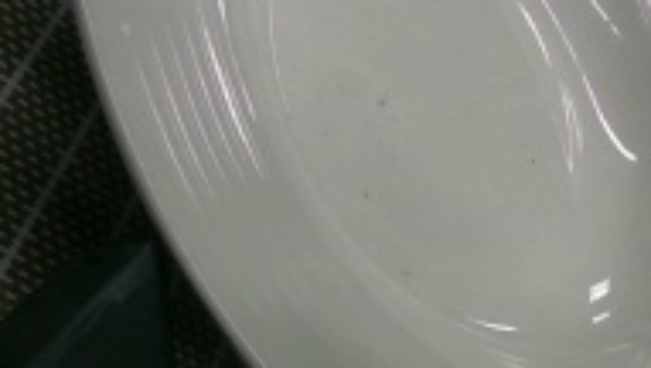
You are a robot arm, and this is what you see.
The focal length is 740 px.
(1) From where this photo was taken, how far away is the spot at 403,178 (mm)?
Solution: 161
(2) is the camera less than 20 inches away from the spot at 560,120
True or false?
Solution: True
